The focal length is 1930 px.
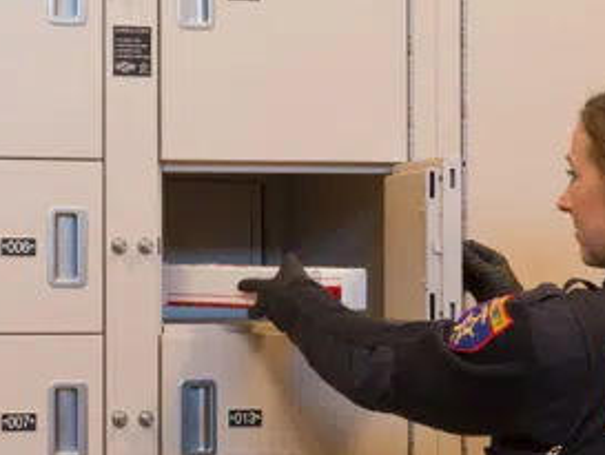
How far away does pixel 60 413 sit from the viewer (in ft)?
9.14

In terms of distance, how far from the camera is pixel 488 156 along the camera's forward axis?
2.97 metres

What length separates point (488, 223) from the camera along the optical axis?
9.75ft

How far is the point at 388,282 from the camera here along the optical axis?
277 centimetres

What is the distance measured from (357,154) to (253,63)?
21cm

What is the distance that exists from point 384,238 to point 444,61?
0.29m

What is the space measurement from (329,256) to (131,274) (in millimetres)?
536

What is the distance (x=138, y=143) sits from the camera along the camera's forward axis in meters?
2.81

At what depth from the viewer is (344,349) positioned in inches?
93.3

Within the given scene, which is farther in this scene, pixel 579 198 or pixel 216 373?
pixel 216 373

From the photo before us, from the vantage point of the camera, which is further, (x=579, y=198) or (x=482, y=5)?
(x=482, y=5)

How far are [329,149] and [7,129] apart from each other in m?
0.48

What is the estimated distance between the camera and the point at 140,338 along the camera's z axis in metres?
2.81

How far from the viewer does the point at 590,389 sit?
2199mm

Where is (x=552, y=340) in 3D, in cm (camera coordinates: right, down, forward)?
(28, 13, 218)

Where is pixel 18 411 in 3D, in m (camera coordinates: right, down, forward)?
(-0.41, 0.27, 2.77)

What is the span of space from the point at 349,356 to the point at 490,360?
9.1 inches

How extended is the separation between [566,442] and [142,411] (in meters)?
0.79

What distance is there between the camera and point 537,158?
299 centimetres

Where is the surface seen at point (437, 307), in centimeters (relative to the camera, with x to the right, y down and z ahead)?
(18, 11, 258)
